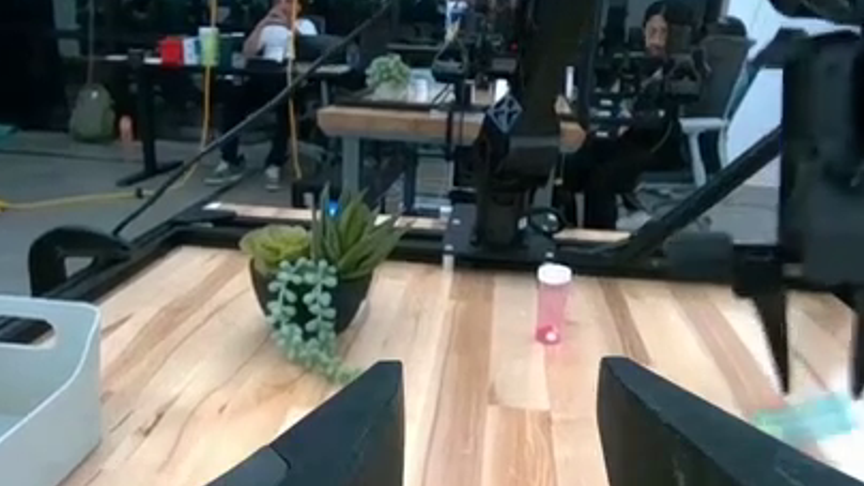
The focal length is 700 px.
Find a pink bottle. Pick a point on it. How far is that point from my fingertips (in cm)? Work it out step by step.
Where the fingertips would meet: at (510, 391), depth ≈ 11.0 cm
Pink bottle: at (552, 277), depth ≈ 58.4 cm
Ahead = object depth - fingertip depth = 58.4 - 11.0 = 47.4 cm
Right of the fingertips ≈ 8.0 cm
Down from the fingertips ≈ -1.3 cm
Total distance = √(ahead² + right² + down²) = √(47.4² + 8.0² + (-1.3)²) = 48.1 cm
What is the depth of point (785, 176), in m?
0.410
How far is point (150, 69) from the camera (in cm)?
395.3
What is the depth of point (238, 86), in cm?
385.0
